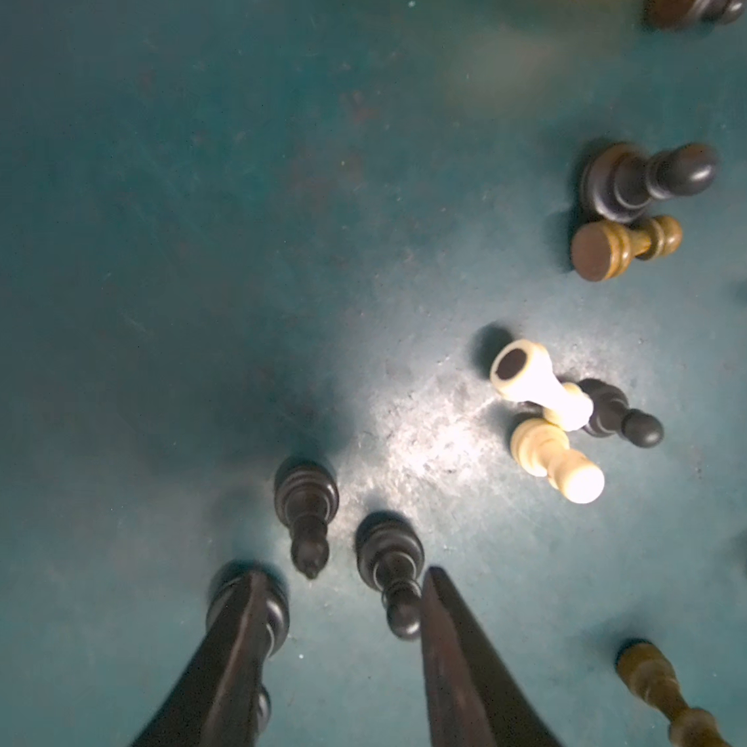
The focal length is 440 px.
I need to point straight at the dark pawn near (616, 418). How much left/right, how much up/down?
[a] 3 inches left; 1 inch up
[b] 3 inches right; 1 inch up
Answer: [b]
Is the black pawn near (305, 492) less than 3 inches from where the fingers end?
[a] Yes
[b] No
Answer: [a]
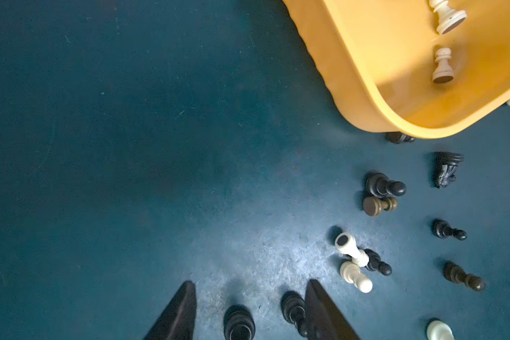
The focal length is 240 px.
Is the black pawn near (381, 186) less than 10 inches from where the fingers end?
[a] Yes
[b] No
Answer: [a]
